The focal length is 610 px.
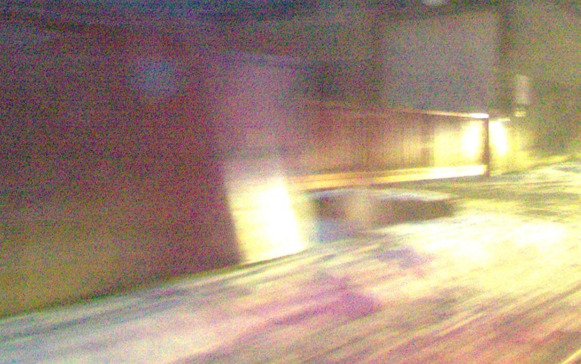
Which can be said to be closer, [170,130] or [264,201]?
[170,130]

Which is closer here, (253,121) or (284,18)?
(253,121)

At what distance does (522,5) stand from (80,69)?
55.2ft

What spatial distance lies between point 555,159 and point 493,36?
4.65m

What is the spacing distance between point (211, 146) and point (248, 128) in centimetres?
41

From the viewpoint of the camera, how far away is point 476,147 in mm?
16290

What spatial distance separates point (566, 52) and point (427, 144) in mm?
10067

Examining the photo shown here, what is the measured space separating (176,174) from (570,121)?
20420 millimetres

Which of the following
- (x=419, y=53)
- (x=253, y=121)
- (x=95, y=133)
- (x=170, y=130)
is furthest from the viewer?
(x=419, y=53)

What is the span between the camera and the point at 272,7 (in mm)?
22731

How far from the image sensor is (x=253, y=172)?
5.14 m

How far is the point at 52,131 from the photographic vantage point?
3.79 meters

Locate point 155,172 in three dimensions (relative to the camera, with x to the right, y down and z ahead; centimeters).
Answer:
(-100, -6, 448)

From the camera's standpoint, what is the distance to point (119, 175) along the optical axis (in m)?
4.22

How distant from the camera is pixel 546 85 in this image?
20.1 metres

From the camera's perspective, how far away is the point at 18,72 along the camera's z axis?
3.60 m

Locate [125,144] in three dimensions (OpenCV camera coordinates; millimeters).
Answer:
(-1160, -241, 4217)

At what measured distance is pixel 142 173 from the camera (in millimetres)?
4355

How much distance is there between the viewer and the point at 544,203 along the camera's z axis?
10955mm

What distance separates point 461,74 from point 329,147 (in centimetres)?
971

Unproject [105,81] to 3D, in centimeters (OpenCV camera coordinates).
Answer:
(-126, -65, 404)

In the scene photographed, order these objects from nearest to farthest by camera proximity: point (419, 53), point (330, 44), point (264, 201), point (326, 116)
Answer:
point (264, 201) < point (326, 116) < point (419, 53) < point (330, 44)

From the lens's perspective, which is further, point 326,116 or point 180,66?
point 326,116
